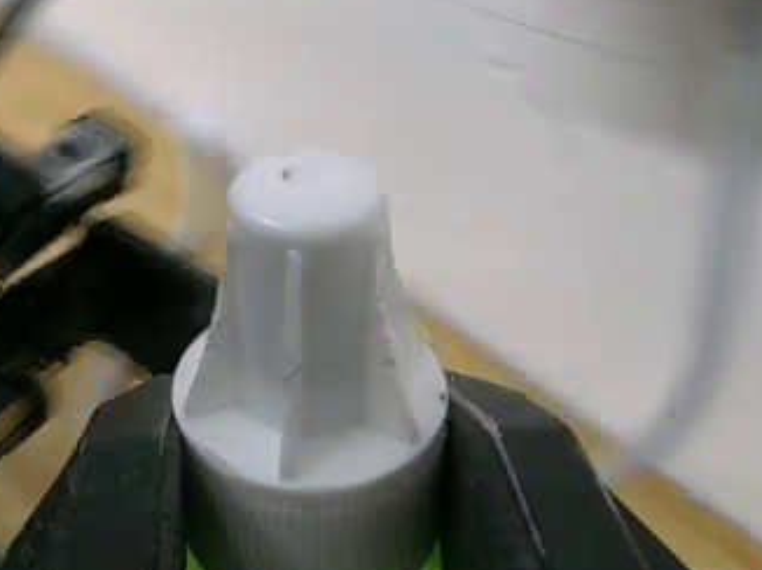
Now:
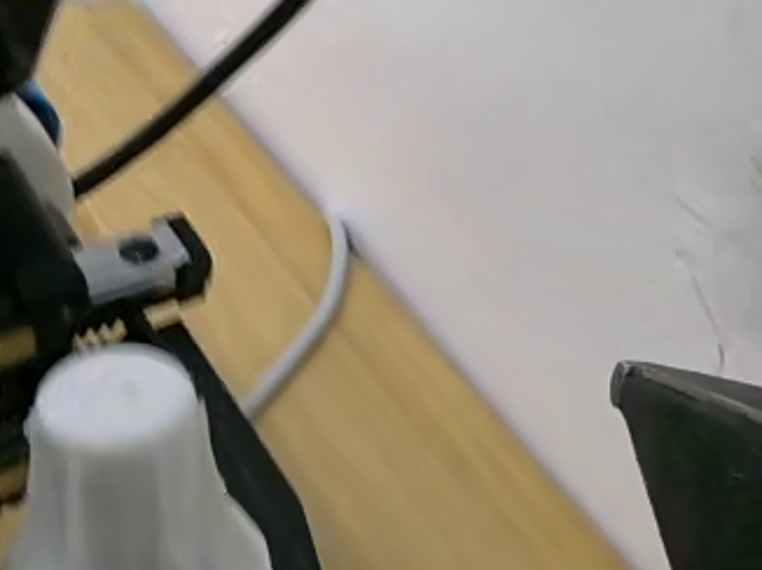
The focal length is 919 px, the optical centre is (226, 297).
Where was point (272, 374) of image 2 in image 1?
hidden
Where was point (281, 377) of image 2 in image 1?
hidden
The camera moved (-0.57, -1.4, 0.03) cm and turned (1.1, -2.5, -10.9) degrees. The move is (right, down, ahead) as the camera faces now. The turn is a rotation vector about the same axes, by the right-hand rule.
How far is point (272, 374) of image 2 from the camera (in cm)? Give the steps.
Match in image 1: hidden, so can't triangulate
Depth ≈ 40.0 cm
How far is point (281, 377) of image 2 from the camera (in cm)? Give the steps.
Match in image 1: hidden, so can't triangulate
Depth ≈ 40.1 cm
